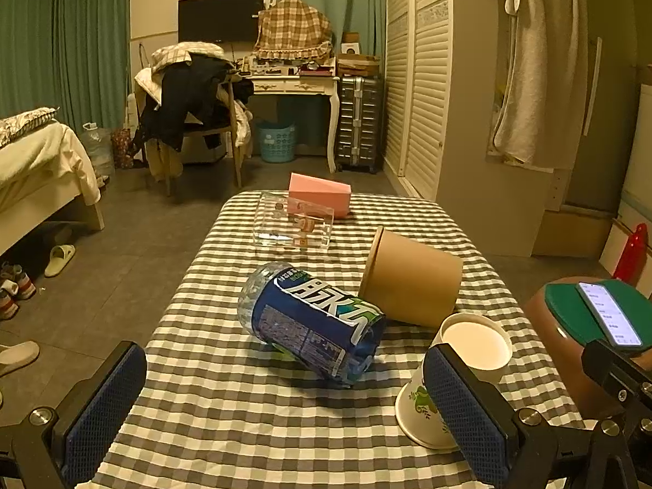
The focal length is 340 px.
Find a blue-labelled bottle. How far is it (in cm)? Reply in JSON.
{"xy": [292, 310], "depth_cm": 24.6}
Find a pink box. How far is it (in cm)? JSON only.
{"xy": [329, 194], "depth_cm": 50.2}
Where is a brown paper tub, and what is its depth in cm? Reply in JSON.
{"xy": [414, 280], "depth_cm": 27.4}
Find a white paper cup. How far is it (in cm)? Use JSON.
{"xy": [487, 349], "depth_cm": 17.6}
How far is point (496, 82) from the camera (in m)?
1.020
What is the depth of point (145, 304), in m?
1.106
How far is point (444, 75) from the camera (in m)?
1.233
